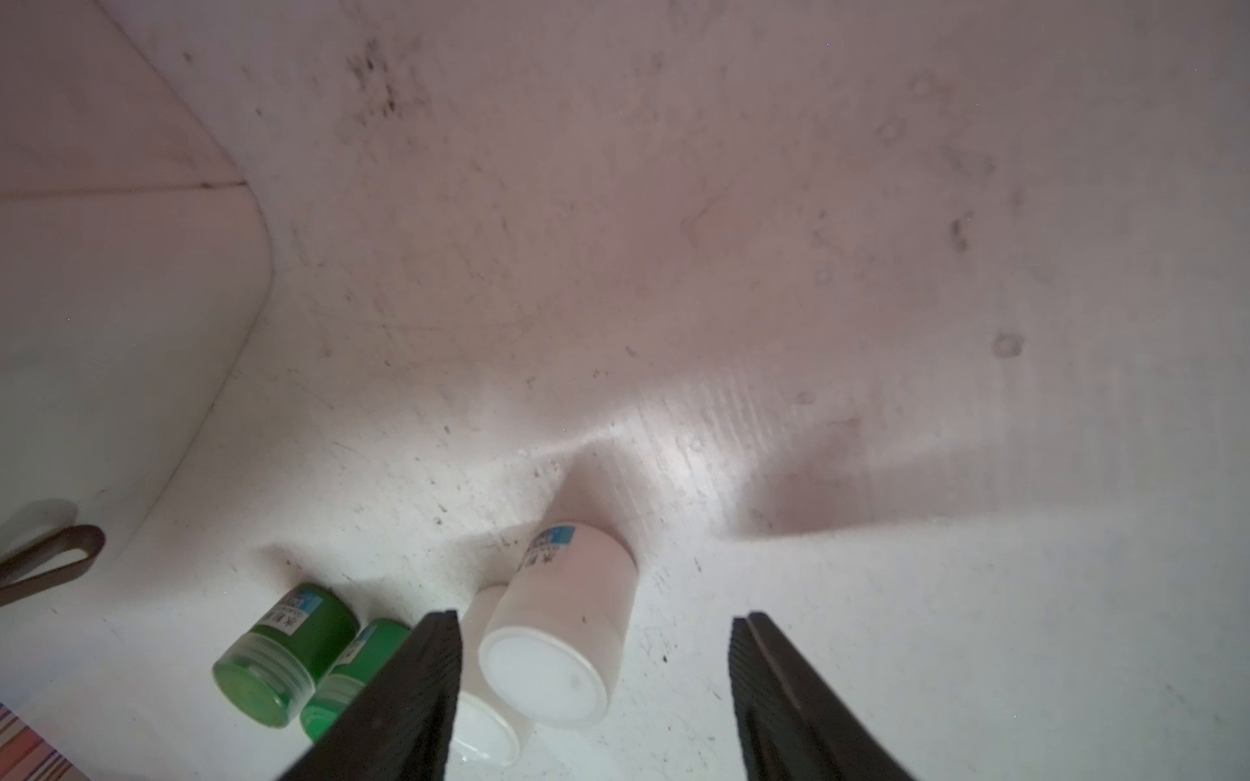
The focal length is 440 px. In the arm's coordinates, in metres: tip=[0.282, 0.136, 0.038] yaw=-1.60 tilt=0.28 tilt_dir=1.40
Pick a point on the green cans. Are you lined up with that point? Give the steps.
Green cans: pixel (278, 656)
Where the gripper would land: (640, 536)
Error right in the image ~ -0.124 m
Error up in the image ~ -0.061 m
Image right, in the arm's axes = (cos(yaw), sin(yaw)) = (cos(-1.60), sin(-1.60)) = (-0.029, -1.000)
Image up, in the arm's axes = (-sin(yaw), cos(yaw)) = (1.000, -0.029)
Move = error right * image right + error up * image up = -0.124 * (-0.029, -1.000) + (-0.061) * (1.000, -0.029) = (-0.057, 0.126) m
New position = tip + move = (0.282, 0.136) + (-0.057, 0.126) = (0.225, 0.262) m
Distance to move = sqrt((-0.057)**2 + 0.126**2) = 0.138 m
Lined up (within 0.02 m)? 0.138 >= 0.02, so no
